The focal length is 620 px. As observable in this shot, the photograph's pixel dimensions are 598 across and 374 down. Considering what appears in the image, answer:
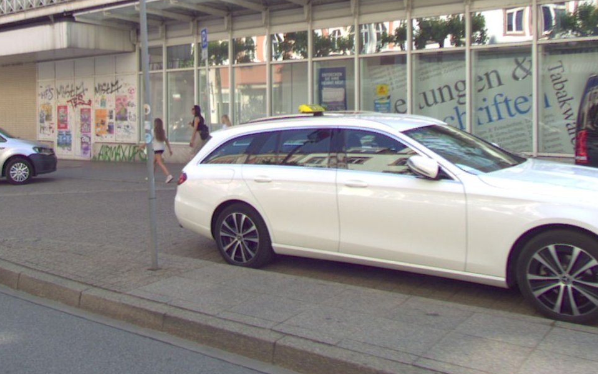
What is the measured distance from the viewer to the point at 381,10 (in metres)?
14.7

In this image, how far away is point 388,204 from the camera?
17.7 ft

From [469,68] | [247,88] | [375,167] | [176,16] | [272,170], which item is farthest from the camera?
[247,88]

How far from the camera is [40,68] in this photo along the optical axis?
72.4ft

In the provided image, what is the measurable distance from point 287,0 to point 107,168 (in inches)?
273

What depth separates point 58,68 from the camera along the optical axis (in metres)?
21.4

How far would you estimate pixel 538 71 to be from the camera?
13.1m

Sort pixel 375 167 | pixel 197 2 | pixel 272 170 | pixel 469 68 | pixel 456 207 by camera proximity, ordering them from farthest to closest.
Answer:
pixel 197 2 → pixel 469 68 → pixel 272 170 → pixel 375 167 → pixel 456 207

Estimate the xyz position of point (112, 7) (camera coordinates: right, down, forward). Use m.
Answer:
(-5.06, -4.75, 16.09)

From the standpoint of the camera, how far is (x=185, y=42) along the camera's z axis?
18083 millimetres

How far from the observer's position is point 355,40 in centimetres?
1650

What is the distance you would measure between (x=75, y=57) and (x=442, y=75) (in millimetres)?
12734

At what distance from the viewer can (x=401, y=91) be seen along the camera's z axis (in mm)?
15404

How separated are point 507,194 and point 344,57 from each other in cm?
1090

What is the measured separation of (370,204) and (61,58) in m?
18.8

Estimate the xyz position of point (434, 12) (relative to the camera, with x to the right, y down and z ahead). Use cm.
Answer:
(299, -377, 1407)

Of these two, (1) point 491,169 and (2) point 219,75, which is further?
(2) point 219,75

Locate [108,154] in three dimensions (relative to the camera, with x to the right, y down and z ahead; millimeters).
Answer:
(-6308, -986, 20029)

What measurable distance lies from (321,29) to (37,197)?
8.26 meters

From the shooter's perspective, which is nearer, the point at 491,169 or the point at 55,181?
the point at 491,169

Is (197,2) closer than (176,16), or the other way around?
(197,2)

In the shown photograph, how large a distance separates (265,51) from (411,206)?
48.1 feet

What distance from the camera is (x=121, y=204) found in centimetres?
1053
